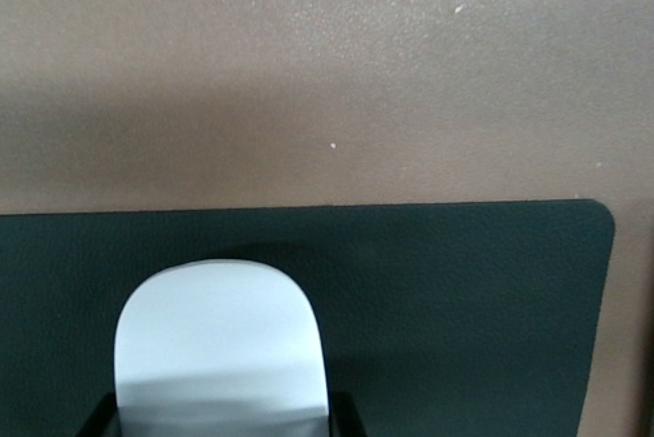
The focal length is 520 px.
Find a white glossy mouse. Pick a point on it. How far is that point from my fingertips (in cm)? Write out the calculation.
Where the fingertips would meet: pixel (229, 415), depth ≈ 16.4 cm
White glossy mouse: pixel (220, 396), depth ≈ 14.6 cm
Ahead = object depth - fingertip depth = 14.6 - 16.4 = -1.8 cm
Right of the fingertips ≈ -0.1 cm
Down from the fingertips ≈ -1.2 cm
Straight-line distance = √(ahead² + right² + down²) = √((-1.8)² + (-0.1)² + (-1.2)²) = 2.2 cm
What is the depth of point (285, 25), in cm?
14.5
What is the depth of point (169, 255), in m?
0.164
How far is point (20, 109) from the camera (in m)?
0.151
